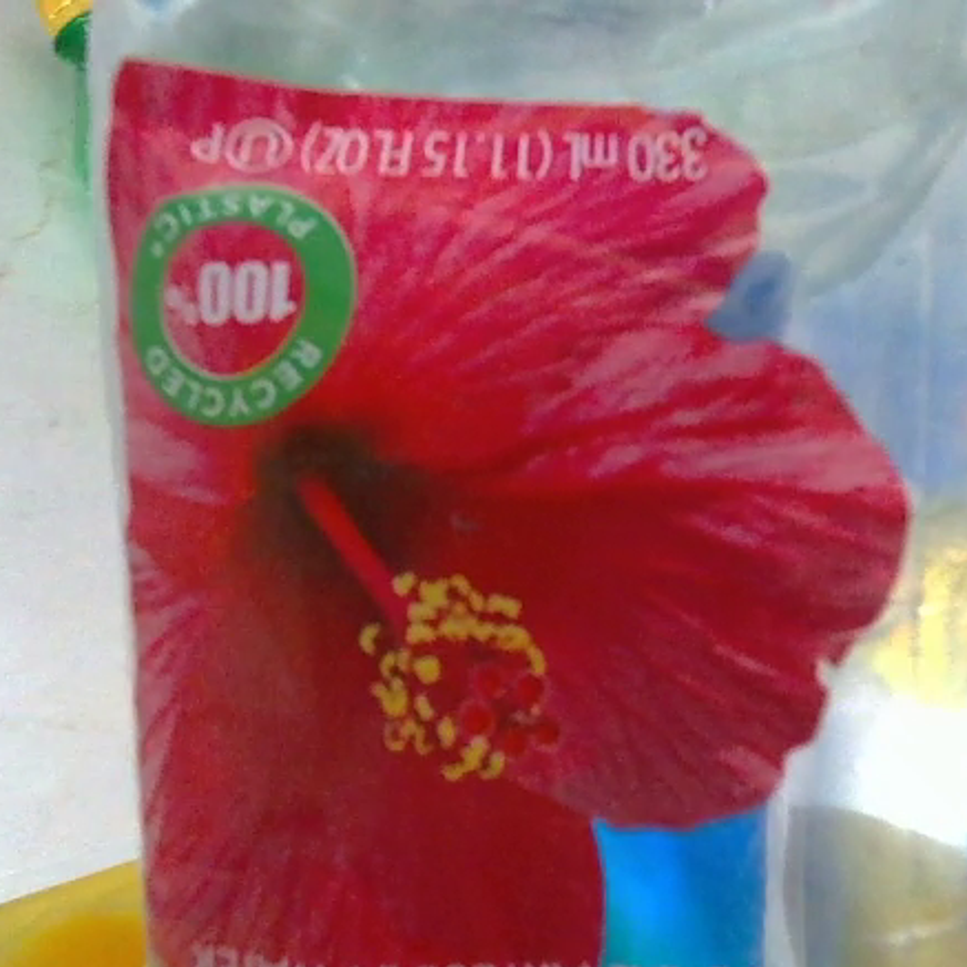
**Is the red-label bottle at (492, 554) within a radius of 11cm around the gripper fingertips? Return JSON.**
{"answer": true}

